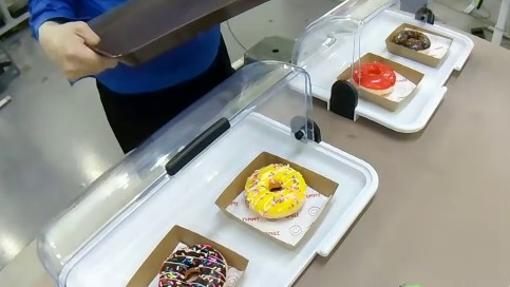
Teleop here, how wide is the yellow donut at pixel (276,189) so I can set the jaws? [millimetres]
Best guess: 93 mm.

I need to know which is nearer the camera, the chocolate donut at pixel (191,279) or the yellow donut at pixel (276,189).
It looks like the chocolate donut is nearer.

